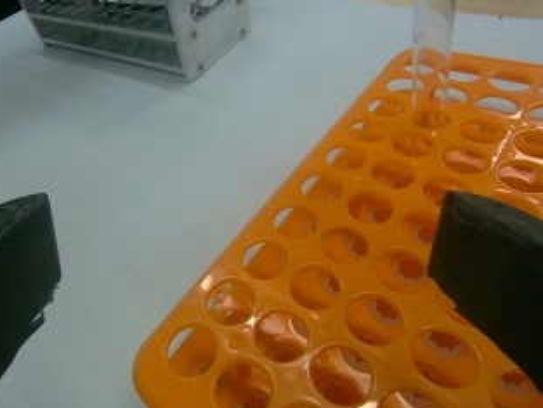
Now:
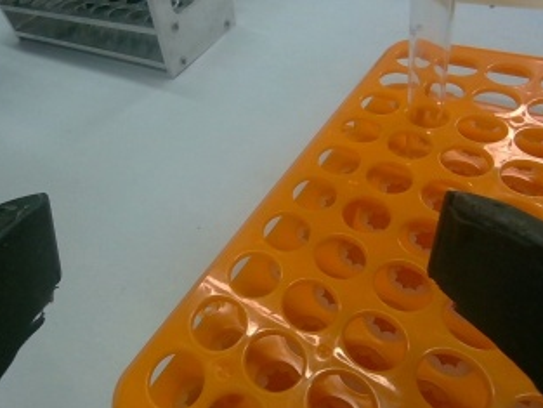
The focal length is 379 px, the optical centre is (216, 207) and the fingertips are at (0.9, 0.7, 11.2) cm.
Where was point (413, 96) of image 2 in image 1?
[417, 100]
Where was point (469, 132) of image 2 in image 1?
[470, 134]
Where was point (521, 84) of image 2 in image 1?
[521, 89]
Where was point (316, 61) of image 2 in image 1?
[328, 68]
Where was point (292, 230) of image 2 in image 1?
[301, 221]
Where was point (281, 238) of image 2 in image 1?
[291, 228]
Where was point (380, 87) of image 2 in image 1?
[387, 92]
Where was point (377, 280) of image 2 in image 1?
[378, 265]
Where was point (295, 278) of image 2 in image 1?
[303, 262]
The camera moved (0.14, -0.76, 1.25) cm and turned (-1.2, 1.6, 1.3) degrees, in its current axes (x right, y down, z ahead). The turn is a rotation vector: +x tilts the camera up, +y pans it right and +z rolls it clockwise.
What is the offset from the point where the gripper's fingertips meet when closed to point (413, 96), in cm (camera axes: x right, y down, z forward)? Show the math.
Match in image 1: (417, 100)
Lens distortion: small
Corrected for the turn = (417, 100) rotated by (1.2, -1.6, -1.3) degrees = (402, 89)
Parallax in x = 402 − 413 = -11 px
Pixels from centre = 402 − 216 = 186 px
Depth = (focal length × move right − pixels from centre × move ahead) / parallax = (379 × 0.14 − 186 × 1.25) / (-11) = (53.06 − 232.5) / (-11) = -179.44 / (-11) = 16.3 cm
Right of the camera = (x − centre x) × depth / focal length = (413 − 216) × 16.3 / 379 = 8.5 cm
Down from the camera = (y − centre y) × depth / focal length = (96 − 207) × 16.3 / 379 = -4.8 cm
Offset = (right, down, depth) − fingertips = (8.5, -4.8, 16.3) − (0.9, 0.7, 11.2) = (7.6, -5.5, 5.1) cm
Is that point where the fingertips would close? no
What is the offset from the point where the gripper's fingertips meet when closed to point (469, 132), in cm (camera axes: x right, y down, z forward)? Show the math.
Match in image 1: (470, 134)
Lens distortion: small
Corrected for the turn = (470, 134) rotated by (1.2, -1.6, -1.3) degrees = (454, 122)
Parallax in x = 454 − 469 = -15 px
Pixels from centre = 454 − 216 = 238 px
Depth = (focal length × move right − pixels from centre × move ahead) / parallax = (379 × 0.14 − 238 × 1.25) / (-15) = (53.06 − 297.5) / (-15) = -244.44 / (-15) = 16.3 cm
Right of the camera = (x − centre x) × depth / focal length = (469 − 216) × 16.3 / 379 = 10.9 cm
Down from the camera = (y − centre y) × depth / focal length = (132 − 207) × 16.3 / 379 = -3.2 cm
Offset = (right, down, depth) − fingertips = (10.9, -3.2, 16.3) − (0.9, 0.7, 11.2) = (10.0, -3.9, 5.1) cm
Is that point where the fingertips would close? no
